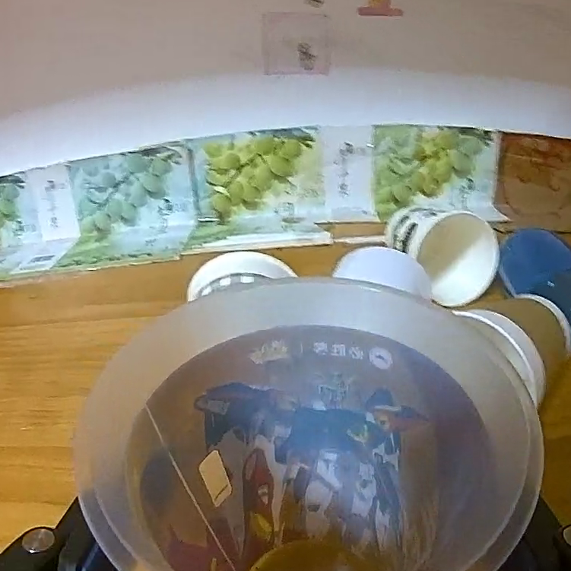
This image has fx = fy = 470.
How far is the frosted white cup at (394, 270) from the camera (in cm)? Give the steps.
Actual size ≈ 5.7 cm
Opposite edges: (342, 258), (429, 279)
Size in the image = √((429 − 342)² + (279 − 258)²) = 89 px
Distance from the camera = focal length × actual size ÷ size in the image = 470 × 5.7 ÷ 89 = 30.1 cm
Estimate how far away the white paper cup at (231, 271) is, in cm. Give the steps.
Actual size ≈ 5.5 cm
Opposite edges: (189, 281), (280, 260)
Size in the image = √((280 − 189)² + (281 − 260)²) = 93 px
Distance from the camera = focal length × actual size ÷ size in the image = 470 × 5.5 ÷ 93 = 27.8 cm
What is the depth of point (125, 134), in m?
0.481
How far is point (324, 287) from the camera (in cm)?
12.0
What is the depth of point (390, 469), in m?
0.114
